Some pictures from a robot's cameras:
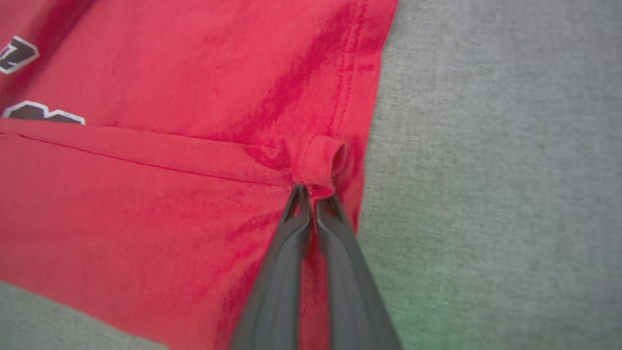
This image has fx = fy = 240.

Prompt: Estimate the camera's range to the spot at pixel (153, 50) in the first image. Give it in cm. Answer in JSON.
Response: {"answer_cm": 13.3}

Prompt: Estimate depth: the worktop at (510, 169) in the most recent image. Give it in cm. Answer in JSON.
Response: {"answer_cm": 9.5}

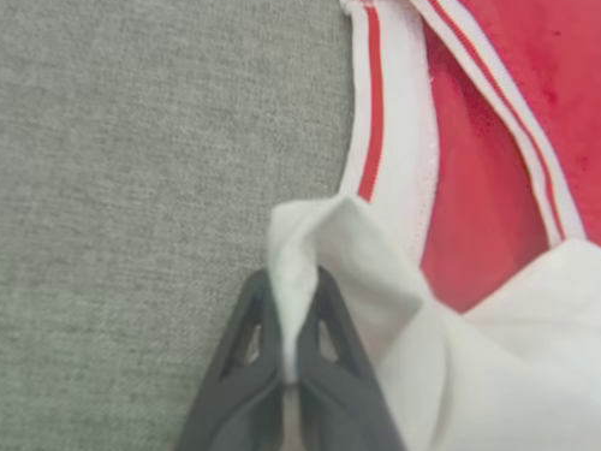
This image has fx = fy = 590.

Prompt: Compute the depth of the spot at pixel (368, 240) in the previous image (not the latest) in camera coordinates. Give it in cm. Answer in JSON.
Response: {"answer_cm": 9.6}

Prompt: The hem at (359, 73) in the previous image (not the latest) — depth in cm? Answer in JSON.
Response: {"answer_cm": 11.1}

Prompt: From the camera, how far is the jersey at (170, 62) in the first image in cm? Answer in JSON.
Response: {"answer_cm": 12.9}

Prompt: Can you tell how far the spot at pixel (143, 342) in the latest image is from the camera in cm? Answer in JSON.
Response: {"answer_cm": 11.6}

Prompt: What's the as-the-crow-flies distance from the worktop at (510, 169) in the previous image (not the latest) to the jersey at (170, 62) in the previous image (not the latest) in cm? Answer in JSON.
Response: {"answer_cm": 17.3}

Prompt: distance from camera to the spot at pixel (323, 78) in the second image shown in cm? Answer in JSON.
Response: {"answer_cm": 16.5}

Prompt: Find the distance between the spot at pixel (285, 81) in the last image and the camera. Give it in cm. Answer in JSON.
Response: {"answer_cm": 16.1}

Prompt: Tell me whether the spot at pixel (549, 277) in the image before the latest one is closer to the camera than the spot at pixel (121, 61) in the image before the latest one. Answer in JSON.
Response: {"answer": true}

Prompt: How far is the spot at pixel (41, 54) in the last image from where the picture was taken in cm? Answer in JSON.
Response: {"answer_cm": 14.7}

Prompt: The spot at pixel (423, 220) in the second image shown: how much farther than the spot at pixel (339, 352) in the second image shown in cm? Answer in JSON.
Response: {"answer_cm": 5.7}

